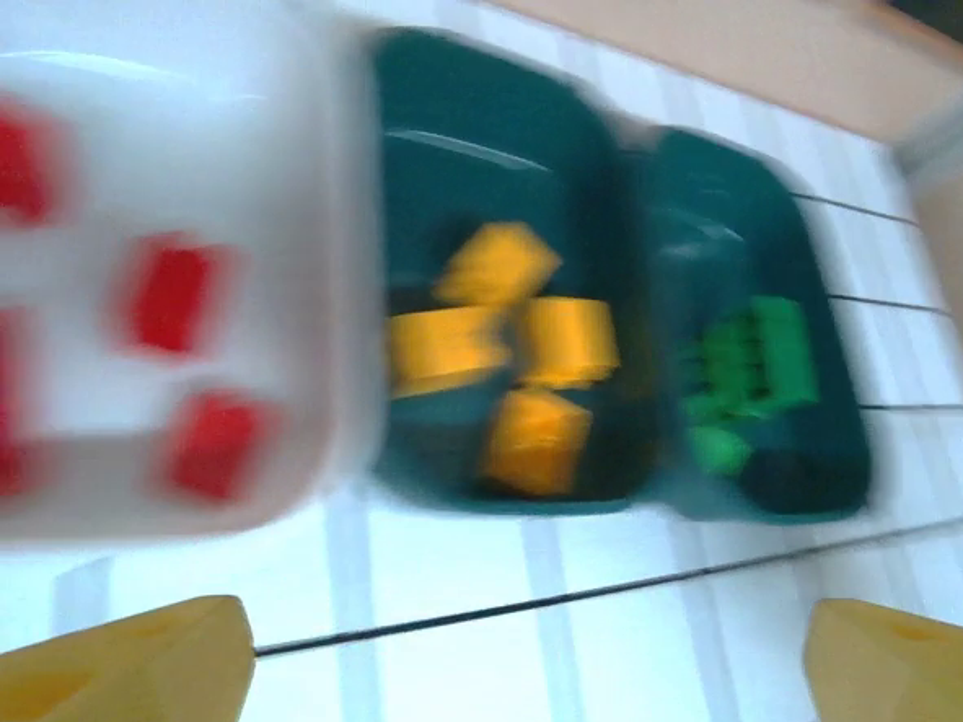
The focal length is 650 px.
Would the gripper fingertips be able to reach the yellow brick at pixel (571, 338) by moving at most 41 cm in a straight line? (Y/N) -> Y
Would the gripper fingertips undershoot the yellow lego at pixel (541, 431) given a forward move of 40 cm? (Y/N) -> N
